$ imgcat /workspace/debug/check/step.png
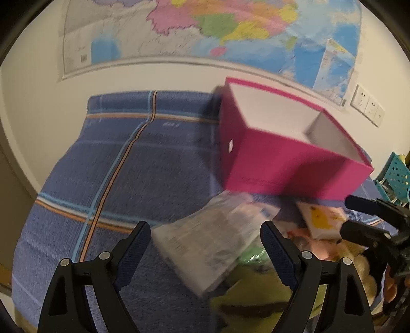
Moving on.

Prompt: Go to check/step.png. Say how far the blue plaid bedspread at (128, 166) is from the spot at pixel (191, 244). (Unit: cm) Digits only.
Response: 17

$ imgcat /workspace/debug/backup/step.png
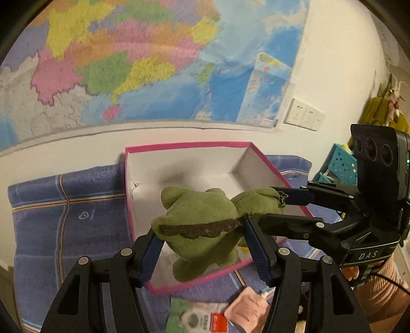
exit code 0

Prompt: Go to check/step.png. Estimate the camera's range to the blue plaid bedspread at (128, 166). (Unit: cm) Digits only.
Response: 24

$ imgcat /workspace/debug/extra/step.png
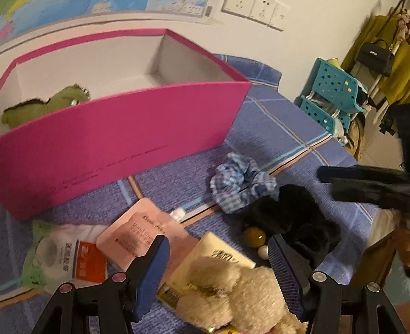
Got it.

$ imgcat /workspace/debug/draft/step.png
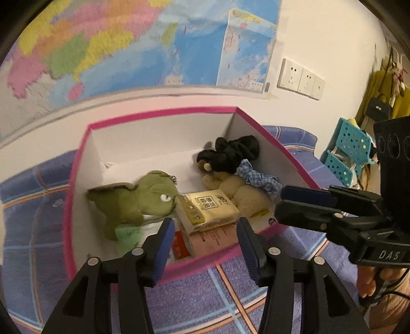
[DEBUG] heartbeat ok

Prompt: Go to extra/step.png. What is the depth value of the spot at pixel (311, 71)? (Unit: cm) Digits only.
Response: 72

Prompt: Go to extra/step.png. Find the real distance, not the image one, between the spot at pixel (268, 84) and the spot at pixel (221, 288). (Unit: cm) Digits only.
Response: 62

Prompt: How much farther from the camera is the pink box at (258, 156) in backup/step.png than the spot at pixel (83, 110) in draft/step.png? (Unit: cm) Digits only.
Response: 16

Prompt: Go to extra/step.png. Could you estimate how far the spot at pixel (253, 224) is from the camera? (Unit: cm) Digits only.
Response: 18

